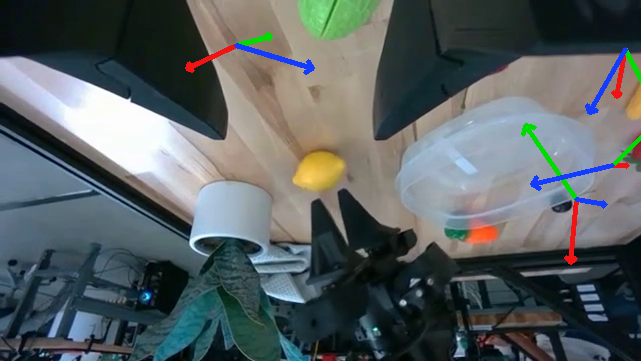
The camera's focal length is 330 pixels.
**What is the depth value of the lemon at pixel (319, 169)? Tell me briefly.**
Relative to the camera, the lemon at pixel (319, 169) sits at a depth of 339 millimetres.

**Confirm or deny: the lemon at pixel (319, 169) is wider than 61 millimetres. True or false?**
False

